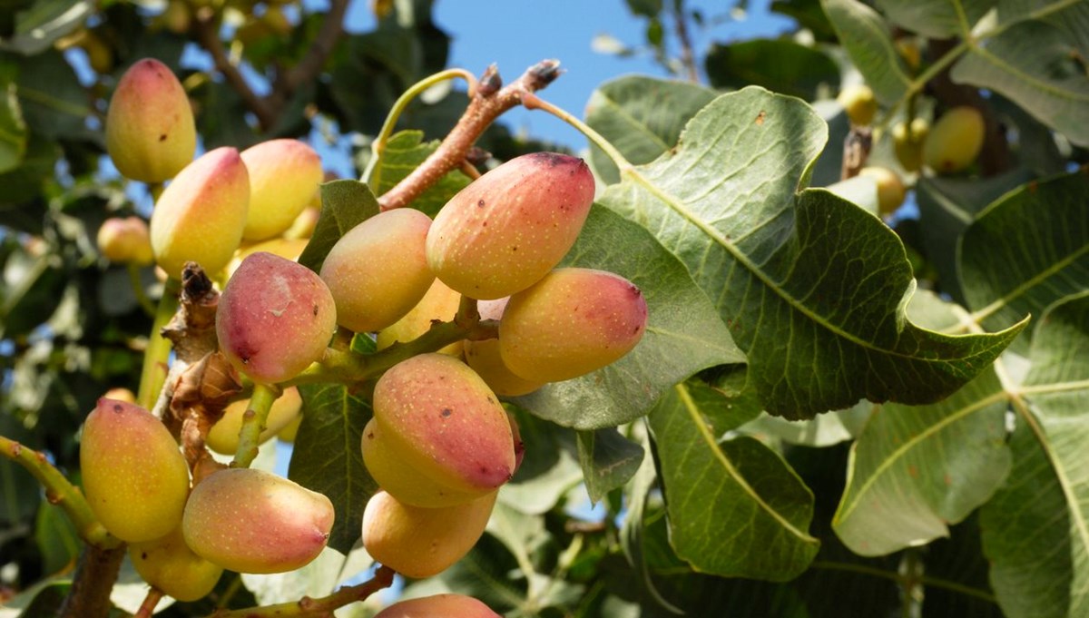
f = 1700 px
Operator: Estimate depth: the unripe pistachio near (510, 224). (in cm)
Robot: About 18.9cm.
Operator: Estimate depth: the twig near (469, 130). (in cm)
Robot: About 23.5cm.
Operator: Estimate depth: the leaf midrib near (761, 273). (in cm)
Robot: About 22.5cm.
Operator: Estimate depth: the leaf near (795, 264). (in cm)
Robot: About 22.3cm.
